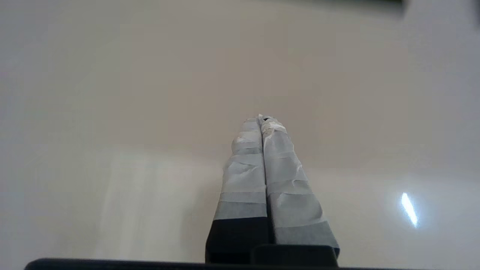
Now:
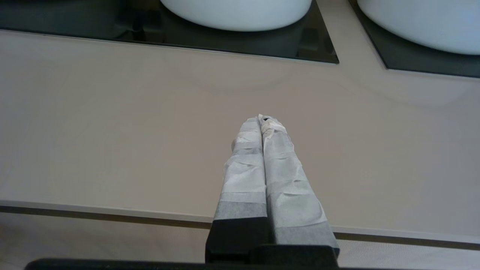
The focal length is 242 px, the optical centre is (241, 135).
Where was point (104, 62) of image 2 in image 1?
[13, 12]
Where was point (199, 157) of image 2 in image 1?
[172, 200]
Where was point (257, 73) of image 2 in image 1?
[261, 38]
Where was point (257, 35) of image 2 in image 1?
out of view
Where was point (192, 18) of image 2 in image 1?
out of view
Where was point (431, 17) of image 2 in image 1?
out of view
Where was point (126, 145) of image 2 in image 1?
[68, 180]
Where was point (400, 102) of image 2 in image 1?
[467, 97]
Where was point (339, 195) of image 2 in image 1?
[356, 259]
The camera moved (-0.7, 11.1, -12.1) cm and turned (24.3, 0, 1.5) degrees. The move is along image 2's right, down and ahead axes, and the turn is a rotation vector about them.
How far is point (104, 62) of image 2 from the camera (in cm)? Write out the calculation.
Same point in image 1: (13, 12)
Lens distortion: small
With the camera's turn undone = (13, 12) rotated by (-24.3, 0, -1.5) degrees = (35, 129)
Shift in x = 35 - 104 = -69 px
Pixels from centre = 35 - 241 = -206 px
Depth = (focal length * move right - pixels from centre * move ahead) / shift = (242 * (-0.7) - (-206) * (-12.1)) / (-69) = (-169.4 - 2492.6) / (-69) = -2662 / (-69) = 38.6 cm
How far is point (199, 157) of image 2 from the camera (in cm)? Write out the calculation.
Same point in image 1: (172, 200)
Lens distortion: small
With the camera's turn undone = (172, 200) rotated by (-24.3, 0, -1.5) degrees = (158, 336)
Shift in y = 336 - 157 = 179 px
Pixels from centre = 336 - 135 = 201 px
Depth = (focal length * move down - pixels from centre * move ahead) / shift = (242 * 11.1 - 201 * (-12.1)) / 179 = (2686.2 - (-2432.1)) / 179 = 5118.3 / 179 = 28.6 cm
